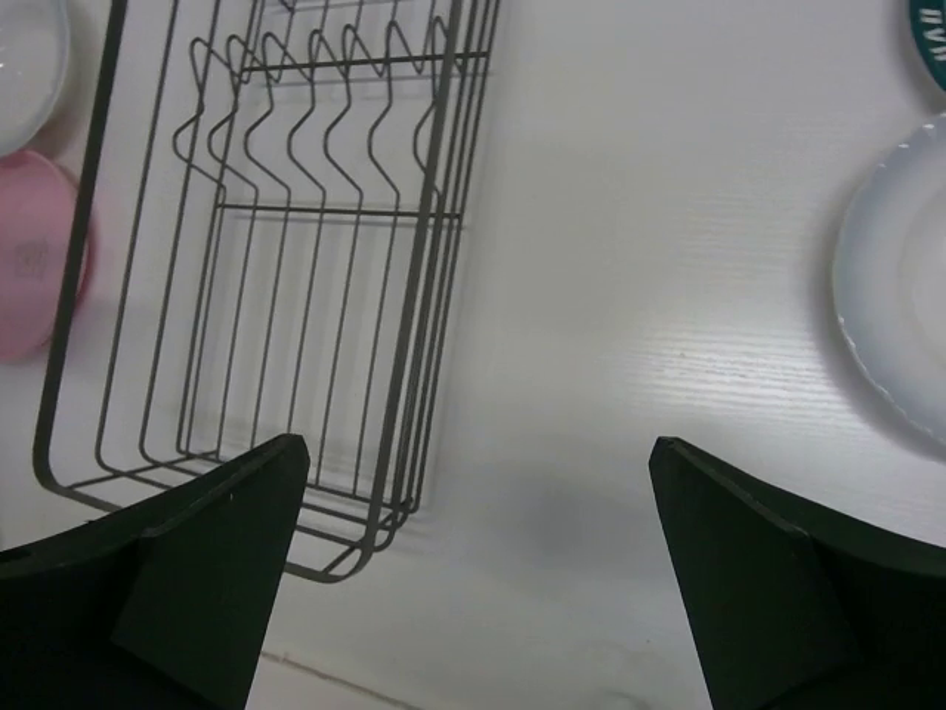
Left of the end effector or right of it, where's the white plate seen at (892,247)? Answer in a sentence.
To grasp the white plate seen at (892,247), the jaws have to slide right.
Approach-axis distance from fingertips to the white plate seen at (892,247), please. Round it. Answer in a sentence.
The forward offset of the white plate seen at (892,247) from the gripper's fingertips along the gripper's axis is 16 centimeters.
